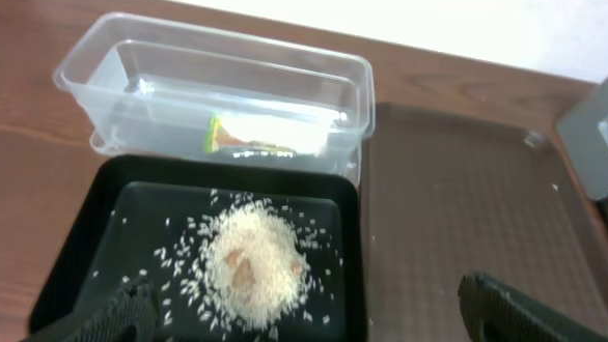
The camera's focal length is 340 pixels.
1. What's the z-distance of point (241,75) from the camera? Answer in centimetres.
44.4 centimetres or so.
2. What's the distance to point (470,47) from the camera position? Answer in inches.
Depth: 23.9 inches.
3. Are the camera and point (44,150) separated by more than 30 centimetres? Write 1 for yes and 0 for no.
1
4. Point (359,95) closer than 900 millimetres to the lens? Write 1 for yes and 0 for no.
1
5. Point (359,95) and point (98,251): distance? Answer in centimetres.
Just about 32.3 centimetres.
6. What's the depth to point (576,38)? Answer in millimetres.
About 574 millimetres.
